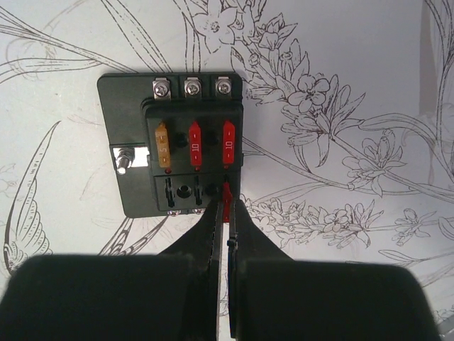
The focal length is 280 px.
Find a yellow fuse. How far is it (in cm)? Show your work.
Location: (161, 136)
Opposite edges: (160, 124), (165, 167)
Size in pixels = sqrt((165 - 160)^2 + (167 - 124)^2) = 43 px
True size: about 2.1 cm
Distance from the camera = focal length * true size / size in pixels = 280 * 2.1 / 43 = 13.7 cm
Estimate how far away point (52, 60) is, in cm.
12.8
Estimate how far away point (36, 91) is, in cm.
13.4
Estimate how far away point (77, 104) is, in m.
0.140
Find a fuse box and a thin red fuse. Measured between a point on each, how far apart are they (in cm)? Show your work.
Fuse box: pixel (174, 124), depth: about 13.2 cm
Thin red fuse: pixel (229, 128), depth: about 13.2 cm
Gap across the image: about 2.6 cm
Depth gap = 13.2 - 13.2 = 0.0 cm
Straight-line distance = sqrt(gap across the image^2 + depth gap^2) = sqrt(2.6^2 + 0.0^2) = 2.6 cm
